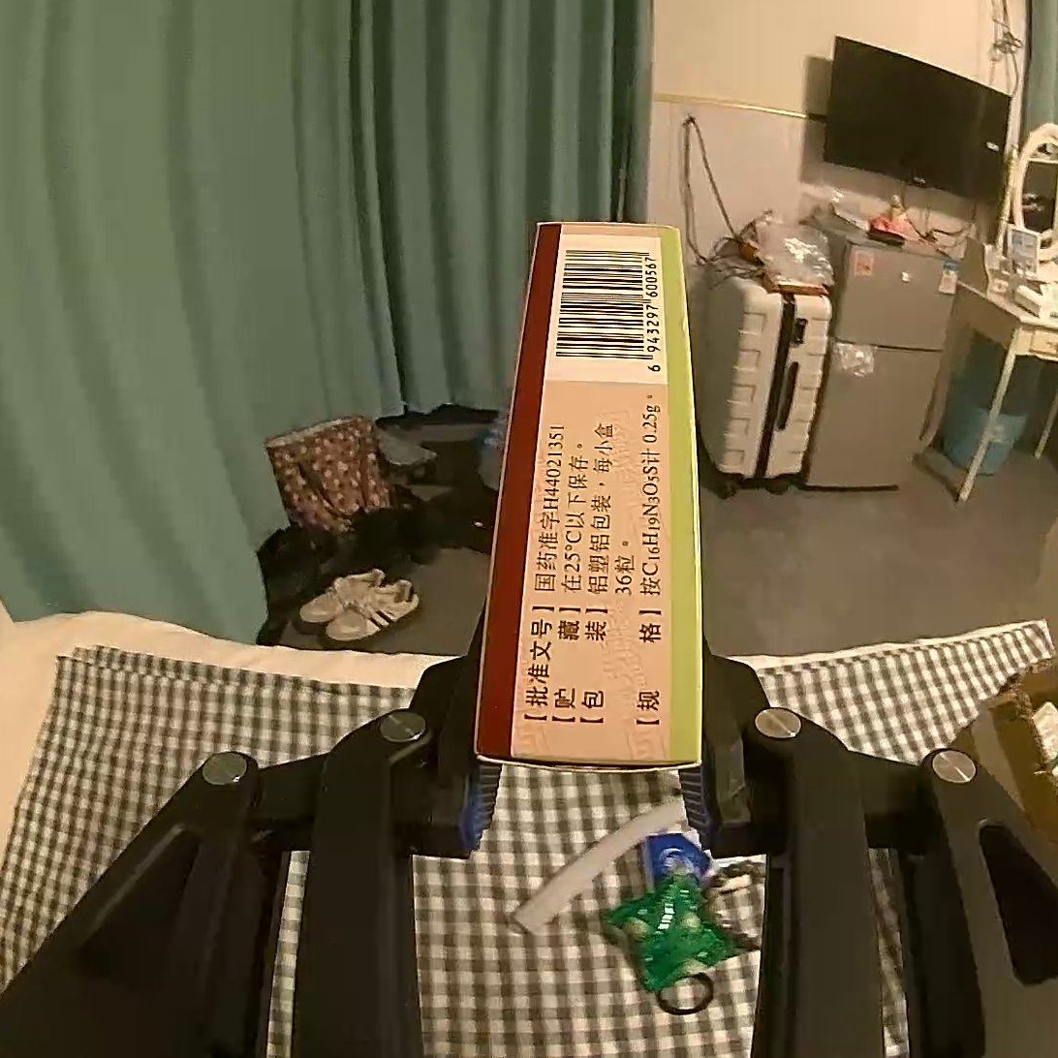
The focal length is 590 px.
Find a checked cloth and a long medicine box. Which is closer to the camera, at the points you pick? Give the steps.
Checked cloth: at (221, 730), depth ≈ 41.0 cm
Long medicine box: at (599, 478), depth ≈ 8.7 cm
Compare the depths: 8.7 < 41.0
Closer to the camera: long medicine box
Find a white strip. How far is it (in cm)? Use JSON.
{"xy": [599, 865], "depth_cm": 35.4}
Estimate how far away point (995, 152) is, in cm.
143.1
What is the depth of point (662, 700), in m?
0.072
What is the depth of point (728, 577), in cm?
145.1
